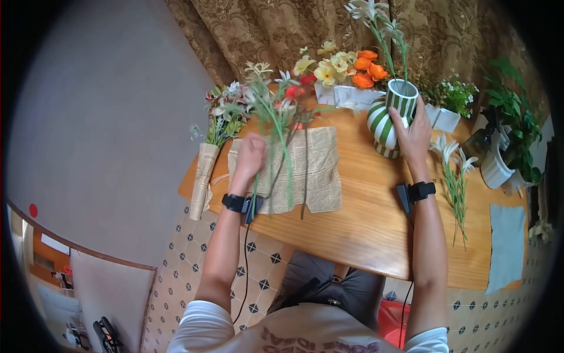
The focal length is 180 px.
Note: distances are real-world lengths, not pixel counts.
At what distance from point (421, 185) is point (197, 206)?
597 mm

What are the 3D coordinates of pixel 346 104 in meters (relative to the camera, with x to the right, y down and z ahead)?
(0.189, -0.234, 0.483)

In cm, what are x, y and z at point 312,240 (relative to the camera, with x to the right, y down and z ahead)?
(6.9, 13.6, 41.0)

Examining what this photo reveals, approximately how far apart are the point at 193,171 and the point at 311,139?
44.5 cm

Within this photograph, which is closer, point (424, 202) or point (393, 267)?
point (424, 202)

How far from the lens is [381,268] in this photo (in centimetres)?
33.0

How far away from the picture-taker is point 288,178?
19.58 inches

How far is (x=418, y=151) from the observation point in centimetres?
28.9

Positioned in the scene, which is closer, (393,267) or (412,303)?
(412,303)

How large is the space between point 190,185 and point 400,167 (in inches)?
27.46

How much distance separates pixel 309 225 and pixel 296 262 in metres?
0.211

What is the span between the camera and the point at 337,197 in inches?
16.47

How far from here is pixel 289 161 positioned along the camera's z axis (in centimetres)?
51.6

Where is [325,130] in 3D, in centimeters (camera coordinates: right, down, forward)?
(13.0, -16.0, 53.0)

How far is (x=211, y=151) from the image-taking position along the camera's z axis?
0.569 meters

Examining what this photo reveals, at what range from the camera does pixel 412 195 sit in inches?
12.39

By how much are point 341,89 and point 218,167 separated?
0.487m

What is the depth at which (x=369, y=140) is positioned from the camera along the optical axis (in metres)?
0.474

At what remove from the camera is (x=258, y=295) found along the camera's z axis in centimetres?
106.7

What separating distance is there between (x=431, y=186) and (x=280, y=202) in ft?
1.211
